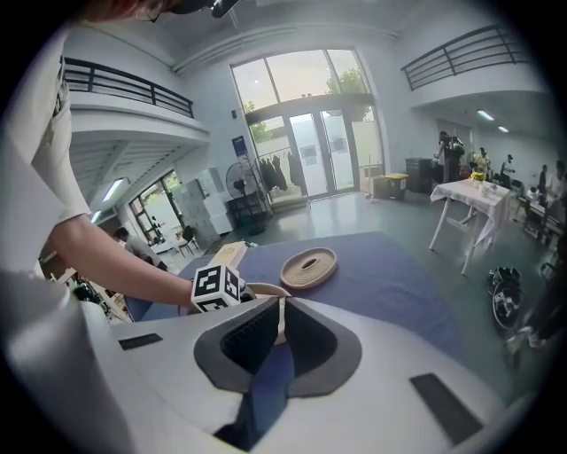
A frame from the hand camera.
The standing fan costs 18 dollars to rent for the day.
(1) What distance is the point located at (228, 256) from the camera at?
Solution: 0.64 m
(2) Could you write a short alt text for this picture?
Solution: A fisheye view over a gripper's dark jaws shows a person's arm reaching across a blue-topped table in a bright, high-ceilinged room.
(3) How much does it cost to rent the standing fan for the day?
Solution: Renting the standing fan for the day costs 18 dollars.
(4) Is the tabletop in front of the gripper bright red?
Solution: No, the tabletop is covered in a dark blue or purplish colour.
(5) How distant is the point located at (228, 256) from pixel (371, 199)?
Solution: 3.33 m
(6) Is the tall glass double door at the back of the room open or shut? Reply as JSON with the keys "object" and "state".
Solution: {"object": "glass double door", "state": "shut"}
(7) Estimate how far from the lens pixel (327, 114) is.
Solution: 2.71 m
